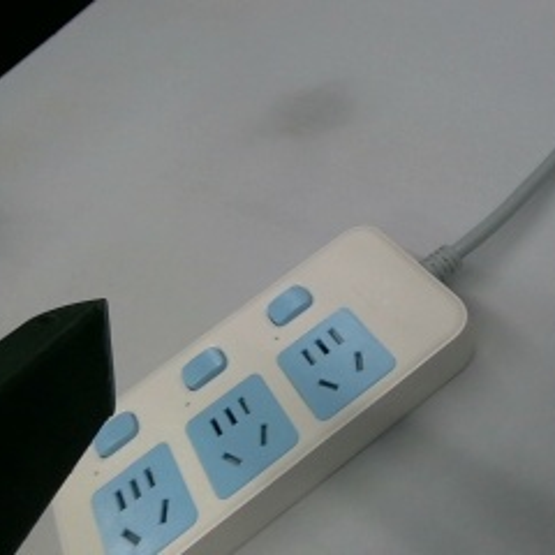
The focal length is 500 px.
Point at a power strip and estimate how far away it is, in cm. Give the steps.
Location: (257, 410)
Endpoints: (196, 341), (309, 487)
Apparent size = √((309 − 196)² + (487 − 341)²) = 185 px
Actual size ≈ 7.3 cm
Distance = focal length × actual size ÷ apparent size = 500 × 7.3 ÷ 185 = 19.7 cm
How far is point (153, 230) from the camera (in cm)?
30.6
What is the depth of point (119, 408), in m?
0.20
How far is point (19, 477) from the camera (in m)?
0.07
